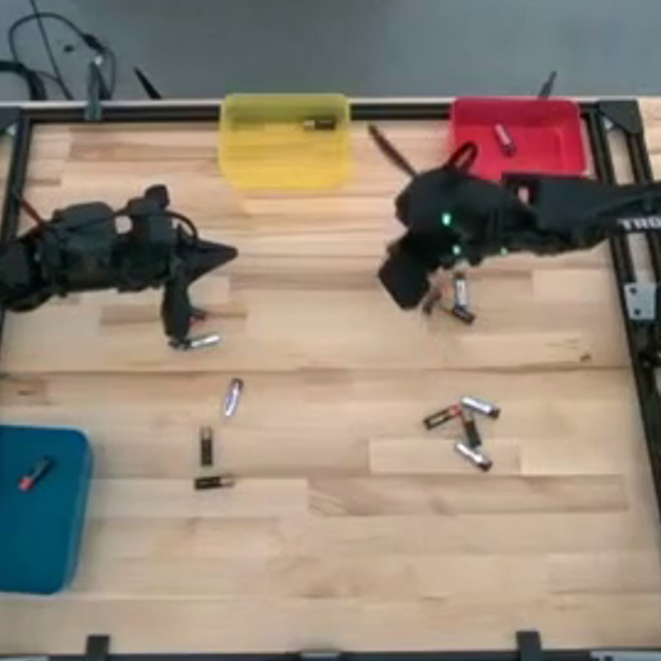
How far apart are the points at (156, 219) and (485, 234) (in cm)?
36.0
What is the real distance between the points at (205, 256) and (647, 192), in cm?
49.2
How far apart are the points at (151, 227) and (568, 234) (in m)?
0.44
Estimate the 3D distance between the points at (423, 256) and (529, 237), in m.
0.15
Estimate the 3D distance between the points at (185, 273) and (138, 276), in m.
0.05
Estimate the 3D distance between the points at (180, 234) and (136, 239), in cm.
6.3
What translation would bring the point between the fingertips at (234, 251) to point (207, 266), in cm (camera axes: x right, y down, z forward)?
-3.1, 1.7, -1.7
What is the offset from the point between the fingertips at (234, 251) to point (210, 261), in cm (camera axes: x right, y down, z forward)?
-2.7, 1.1, -2.7
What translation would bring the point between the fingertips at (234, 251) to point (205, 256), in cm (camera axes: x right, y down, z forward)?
-3.3, 0.5, -2.8
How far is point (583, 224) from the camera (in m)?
0.75
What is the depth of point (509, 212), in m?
0.79
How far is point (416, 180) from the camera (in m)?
0.89
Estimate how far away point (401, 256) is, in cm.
88.1
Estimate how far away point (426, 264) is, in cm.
90.2
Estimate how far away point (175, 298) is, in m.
0.88
